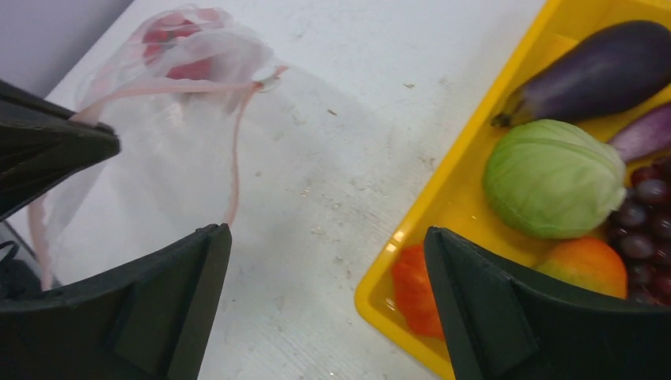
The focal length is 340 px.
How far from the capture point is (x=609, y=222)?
0.963 feet

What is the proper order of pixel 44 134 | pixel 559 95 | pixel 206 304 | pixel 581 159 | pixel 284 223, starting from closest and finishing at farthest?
pixel 206 304
pixel 44 134
pixel 581 159
pixel 559 95
pixel 284 223

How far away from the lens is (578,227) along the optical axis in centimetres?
25.2

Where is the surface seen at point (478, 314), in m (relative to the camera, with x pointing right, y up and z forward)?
(0.041, -0.035, 0.096)

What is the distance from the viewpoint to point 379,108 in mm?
387

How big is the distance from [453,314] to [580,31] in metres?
0.379

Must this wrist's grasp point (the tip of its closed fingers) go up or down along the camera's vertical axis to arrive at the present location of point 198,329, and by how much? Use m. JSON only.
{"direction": "down", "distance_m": 0.029}

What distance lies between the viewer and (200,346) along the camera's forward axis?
0.117 metres

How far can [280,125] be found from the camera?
40.6 cm

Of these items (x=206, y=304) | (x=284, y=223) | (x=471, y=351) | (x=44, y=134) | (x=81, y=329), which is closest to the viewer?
(x=81, y=329)

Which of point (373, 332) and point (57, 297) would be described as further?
point (373, 332)

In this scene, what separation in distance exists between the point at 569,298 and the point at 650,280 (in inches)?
10.71

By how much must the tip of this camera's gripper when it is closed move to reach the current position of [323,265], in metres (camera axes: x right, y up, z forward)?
(-0.007, -0.058, 0.196)

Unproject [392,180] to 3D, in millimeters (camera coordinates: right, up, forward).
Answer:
(62, 10, 359)

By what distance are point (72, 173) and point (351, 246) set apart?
23.7 cm

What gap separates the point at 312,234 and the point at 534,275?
0.279 metres

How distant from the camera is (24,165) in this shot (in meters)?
0.163

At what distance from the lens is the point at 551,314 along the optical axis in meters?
0.064

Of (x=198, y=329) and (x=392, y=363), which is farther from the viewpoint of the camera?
(x=392, y=363)

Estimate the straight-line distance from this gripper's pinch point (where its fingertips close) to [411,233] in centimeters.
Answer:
14.6

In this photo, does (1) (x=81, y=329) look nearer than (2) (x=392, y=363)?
Yes

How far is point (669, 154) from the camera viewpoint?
0.276 m

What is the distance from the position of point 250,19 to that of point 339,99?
0.614ft

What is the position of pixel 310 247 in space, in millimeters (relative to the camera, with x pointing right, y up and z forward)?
(-23, -59, 354)

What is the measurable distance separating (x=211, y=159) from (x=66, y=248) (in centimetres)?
21.0

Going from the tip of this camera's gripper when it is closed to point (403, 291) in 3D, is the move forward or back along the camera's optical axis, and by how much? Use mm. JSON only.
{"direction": "forward", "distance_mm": 118}

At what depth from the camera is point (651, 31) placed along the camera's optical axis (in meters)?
0.279
